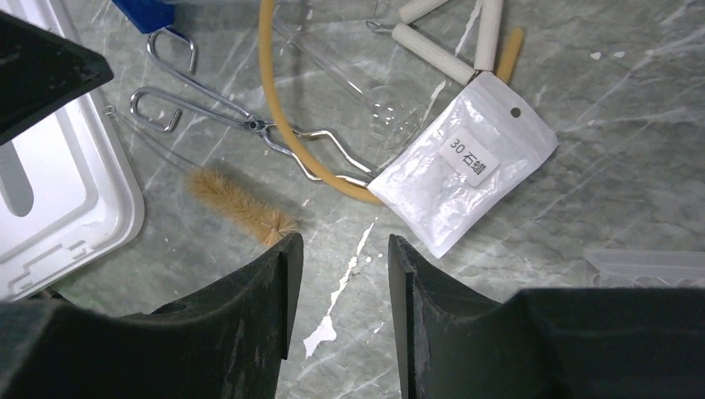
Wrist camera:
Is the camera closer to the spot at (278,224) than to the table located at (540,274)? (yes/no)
no
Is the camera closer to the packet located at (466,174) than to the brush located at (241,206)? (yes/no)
yes
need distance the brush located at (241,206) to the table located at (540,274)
19.8 cm
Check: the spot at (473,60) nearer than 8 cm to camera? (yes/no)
no
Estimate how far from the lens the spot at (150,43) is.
28.2 cm
